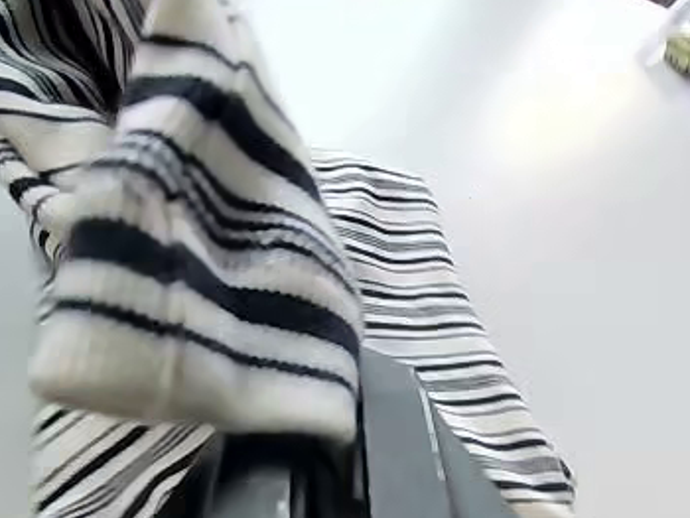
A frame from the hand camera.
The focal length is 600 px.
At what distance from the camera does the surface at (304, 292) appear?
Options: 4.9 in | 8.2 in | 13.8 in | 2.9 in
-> 2.9 in
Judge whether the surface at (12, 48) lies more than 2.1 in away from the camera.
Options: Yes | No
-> Yes
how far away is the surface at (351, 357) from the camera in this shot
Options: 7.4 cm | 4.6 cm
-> 7.4 cm
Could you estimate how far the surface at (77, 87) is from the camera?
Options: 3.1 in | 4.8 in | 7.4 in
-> 4.8 in
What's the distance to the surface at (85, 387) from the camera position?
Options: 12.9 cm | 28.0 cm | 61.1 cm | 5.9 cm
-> 5.9 cm
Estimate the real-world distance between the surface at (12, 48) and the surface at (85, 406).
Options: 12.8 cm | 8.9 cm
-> 8.9 cm
